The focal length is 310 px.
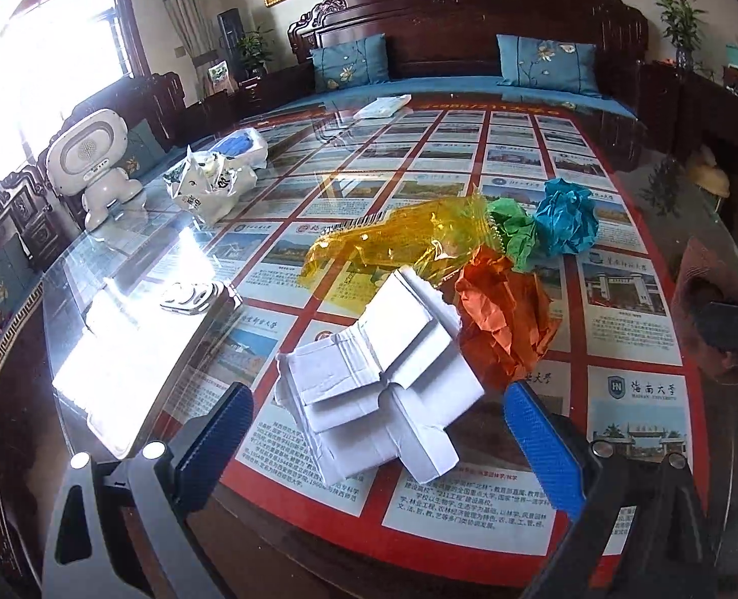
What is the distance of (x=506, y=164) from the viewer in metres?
0.30

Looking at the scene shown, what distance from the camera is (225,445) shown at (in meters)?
0.08

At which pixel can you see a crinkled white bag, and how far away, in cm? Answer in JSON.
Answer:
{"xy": [210, 187], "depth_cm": 32.6}

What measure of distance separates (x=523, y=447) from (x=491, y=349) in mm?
43

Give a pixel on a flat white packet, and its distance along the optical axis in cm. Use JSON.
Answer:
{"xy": [382, 107], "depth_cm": 52.4}

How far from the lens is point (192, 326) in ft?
0.65

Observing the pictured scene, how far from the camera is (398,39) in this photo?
50.89 inches

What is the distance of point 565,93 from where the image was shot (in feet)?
3.02

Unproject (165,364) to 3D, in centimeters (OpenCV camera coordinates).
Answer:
(-14.0, 4.4, 17.7)

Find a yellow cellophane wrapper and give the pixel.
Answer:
(392, 248)

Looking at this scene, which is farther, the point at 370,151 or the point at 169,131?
the point at 169,131

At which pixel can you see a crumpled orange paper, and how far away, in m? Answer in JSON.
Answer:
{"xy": [504, 318], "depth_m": 0.113}

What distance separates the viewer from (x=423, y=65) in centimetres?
134.6

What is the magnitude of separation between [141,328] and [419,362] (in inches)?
8.91

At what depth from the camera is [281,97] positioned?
4.808 feet

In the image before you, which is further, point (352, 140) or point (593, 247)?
point (352, 140)

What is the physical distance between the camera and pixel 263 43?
1534 millimetres

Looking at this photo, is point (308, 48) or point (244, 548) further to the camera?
point (308, 48)

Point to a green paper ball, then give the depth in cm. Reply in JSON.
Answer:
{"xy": [514, 232], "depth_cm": 17.3}

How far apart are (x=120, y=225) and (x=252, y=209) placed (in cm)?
43.7

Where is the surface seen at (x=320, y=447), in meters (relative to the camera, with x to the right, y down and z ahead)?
(-0.022, 0.065, 0.125)

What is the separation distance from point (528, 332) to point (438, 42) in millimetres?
1799

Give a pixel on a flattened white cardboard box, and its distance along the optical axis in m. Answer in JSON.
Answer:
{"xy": [377, 370], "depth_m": 0.141}
